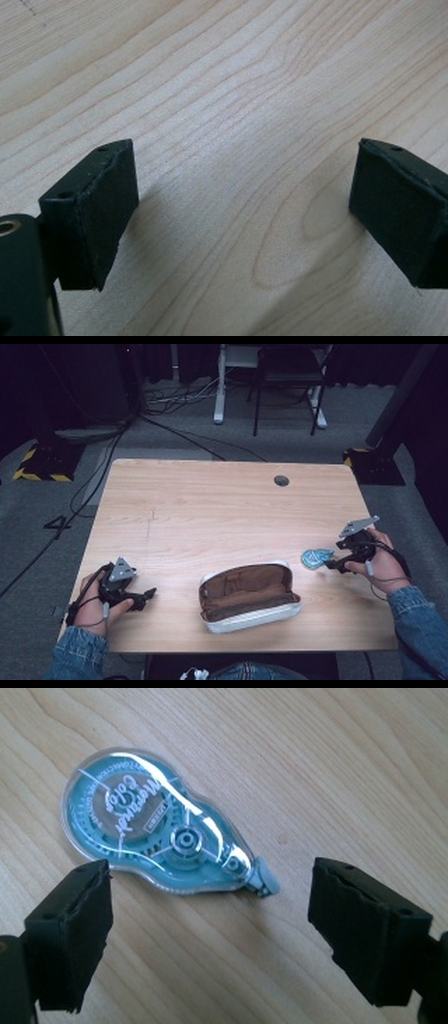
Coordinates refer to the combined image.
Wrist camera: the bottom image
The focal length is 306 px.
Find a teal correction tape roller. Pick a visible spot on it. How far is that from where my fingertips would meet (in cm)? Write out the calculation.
Where the fingertips would meet: pixel (209, 873), depth ≈ 11.2 cm
Teal correction tape roller: pixel (160, 825), depth ≈ 11.9 cm
Forward = object depth - fingertip depth = 11.9 - 11.2 = 0.7 cm
Right of the fingertips ≈ -1.9 cm
Down from the fingertips ≈ -1.8 cm
Total distance = sqrt(forward^2 + right^2 + down^2) = sqrt(0.7^2 + (-1.9)^2 + (-1.8)^2) = 2.7 cm
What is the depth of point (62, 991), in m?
0.066
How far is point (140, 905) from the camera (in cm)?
12.5
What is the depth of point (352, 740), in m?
0.151
